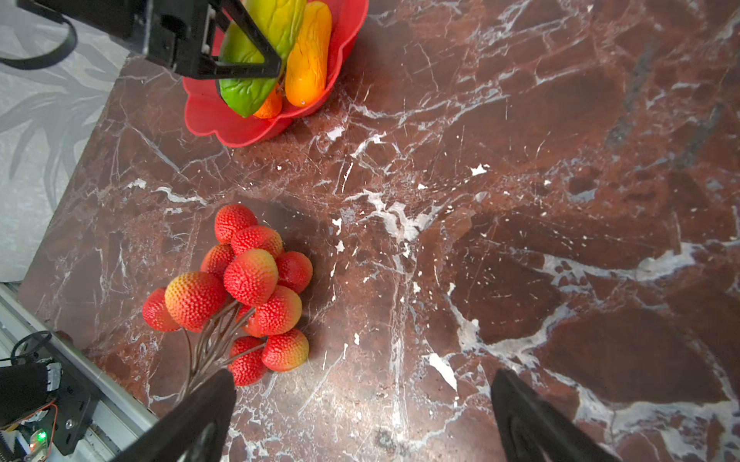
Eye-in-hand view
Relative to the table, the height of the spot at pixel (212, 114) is 3.5 centimetres.
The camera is 23.1 centimetres above the table.
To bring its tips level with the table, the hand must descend 13.3 centimetres.
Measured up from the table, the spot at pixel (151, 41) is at 16.0 centimetres.
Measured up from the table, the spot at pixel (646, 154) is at 0.0 centimetres.
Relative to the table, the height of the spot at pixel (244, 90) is 8.7 centimetres.
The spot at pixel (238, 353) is 3.8 centimetres above the table.
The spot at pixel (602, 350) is 0.0 centimetres above the table.
